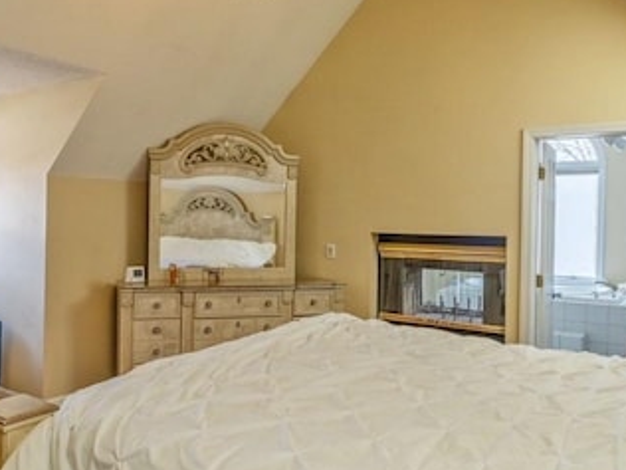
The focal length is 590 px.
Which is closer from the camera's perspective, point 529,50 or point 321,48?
point 529,50

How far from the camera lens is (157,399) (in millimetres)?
1581

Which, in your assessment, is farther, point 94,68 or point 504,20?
point 504,20

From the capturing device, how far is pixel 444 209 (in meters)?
4.31

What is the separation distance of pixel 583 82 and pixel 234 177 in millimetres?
2373

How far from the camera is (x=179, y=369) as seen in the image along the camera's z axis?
185cm

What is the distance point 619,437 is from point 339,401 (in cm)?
68

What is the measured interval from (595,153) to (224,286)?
11.5ft

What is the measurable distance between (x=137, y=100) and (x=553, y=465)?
3339 millimetres

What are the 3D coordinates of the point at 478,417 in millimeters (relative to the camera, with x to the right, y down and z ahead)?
(424, 482, 1637)

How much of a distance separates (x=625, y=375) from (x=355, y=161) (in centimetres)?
275

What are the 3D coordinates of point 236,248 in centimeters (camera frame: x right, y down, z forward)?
(-61, 11, 449)

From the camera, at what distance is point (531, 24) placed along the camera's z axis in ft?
13.1

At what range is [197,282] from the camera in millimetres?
4276

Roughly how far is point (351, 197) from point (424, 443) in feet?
11.0

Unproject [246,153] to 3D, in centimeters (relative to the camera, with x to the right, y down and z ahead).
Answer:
(-53, -63, 452)

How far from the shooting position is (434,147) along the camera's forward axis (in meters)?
4.33

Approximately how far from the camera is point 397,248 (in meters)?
4.53

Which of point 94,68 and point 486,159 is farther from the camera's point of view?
point 486,159

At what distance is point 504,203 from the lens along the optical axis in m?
4.11

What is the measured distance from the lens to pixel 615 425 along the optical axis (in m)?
1.66
